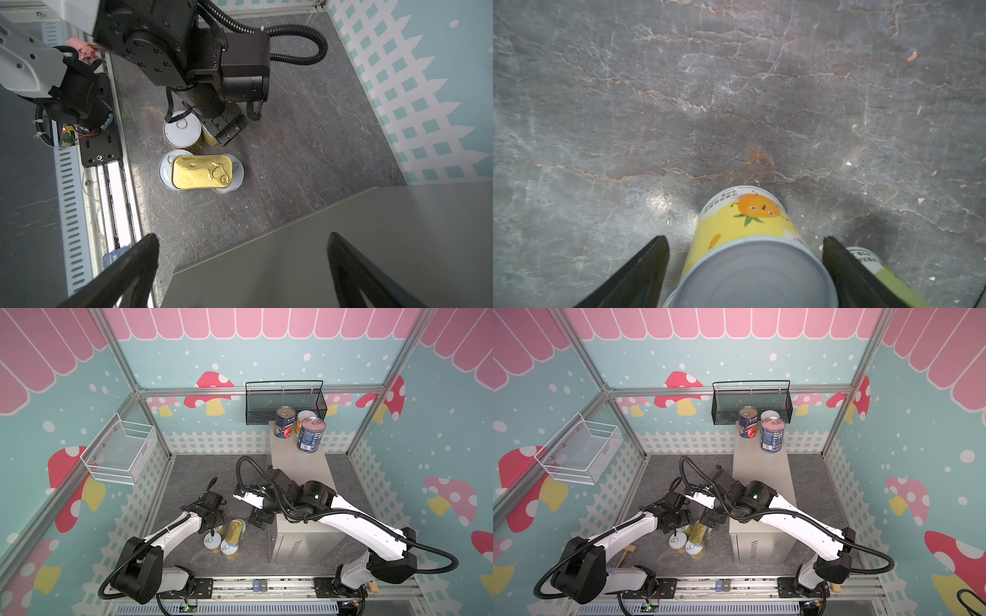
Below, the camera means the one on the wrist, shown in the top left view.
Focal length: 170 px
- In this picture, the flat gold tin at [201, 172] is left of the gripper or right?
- left
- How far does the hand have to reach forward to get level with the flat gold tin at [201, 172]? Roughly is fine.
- about 18 centimetres
